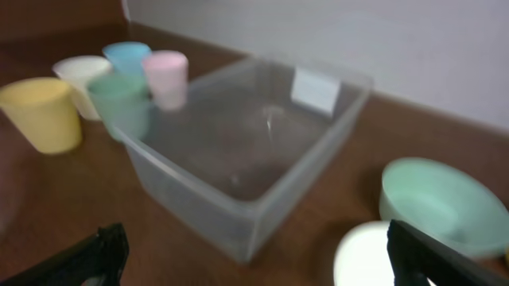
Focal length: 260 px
What is the distance between the camera and the yellow cup located at (30,111)? No need to be exact.
Approx. 31 cm.
Give the depth of the blue cup located at (126,64) relative to the camera. No need to be exact.
Approx. 44 cm.
How far is the yellow cup located at (30,111) displaced sideways from the gripper fingers? No need to be exact.
Left: 27 cm.
How far laterally do the gripper fingers have to travel to be aligned with the blue cup located at (126,64)? No need to be exact.
Left: 22 cm.
from the fingertips, is the teal cup located at (121,95) under 20 cm away
Write 1 for yes and 0 for no.
0
How far apart sideways are the gripper tips and the container located at (232,155), and in what direction? No need to be exact.
Left: 3 cm.
